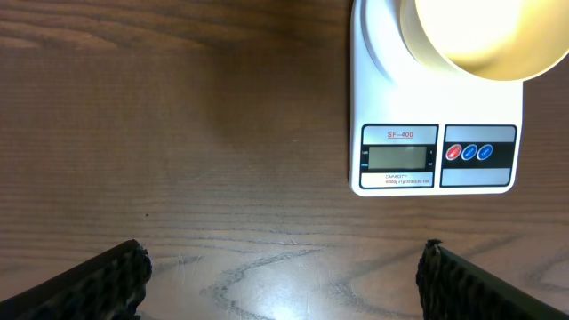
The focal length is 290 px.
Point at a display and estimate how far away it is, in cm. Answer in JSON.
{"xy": [404, 156], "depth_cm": 24.5}
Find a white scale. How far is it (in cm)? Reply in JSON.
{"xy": [437, 124], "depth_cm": 24.3}
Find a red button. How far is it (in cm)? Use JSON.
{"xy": [453, 152], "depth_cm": 24.9}
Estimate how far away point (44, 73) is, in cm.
23.5
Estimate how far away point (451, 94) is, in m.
0.240
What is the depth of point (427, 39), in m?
0.179
